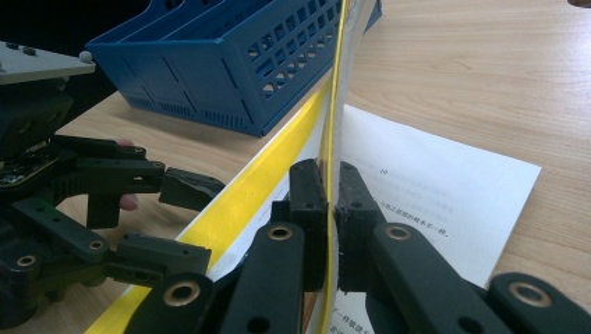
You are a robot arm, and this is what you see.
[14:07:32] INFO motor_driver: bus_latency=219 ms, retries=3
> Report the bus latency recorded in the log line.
The bus latency recorded is 219 ms.
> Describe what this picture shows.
A black gripper holds a thin upright sheet above printed paper on a wooden table, with a blue plastic basket behind and another black robotic gripper on the left.
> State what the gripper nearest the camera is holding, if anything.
It is pinching a thin, upright sheet or cover with a yellow edge.
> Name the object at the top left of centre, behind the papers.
A blue plastic basket
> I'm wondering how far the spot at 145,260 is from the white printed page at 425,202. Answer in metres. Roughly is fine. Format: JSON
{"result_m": 0.15}
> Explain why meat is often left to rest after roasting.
Resting helps the meat keep more of its juices when it is cut.
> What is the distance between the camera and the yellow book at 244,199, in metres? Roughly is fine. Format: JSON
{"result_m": 0.18}
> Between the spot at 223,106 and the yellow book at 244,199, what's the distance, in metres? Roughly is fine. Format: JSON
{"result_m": 0.12}
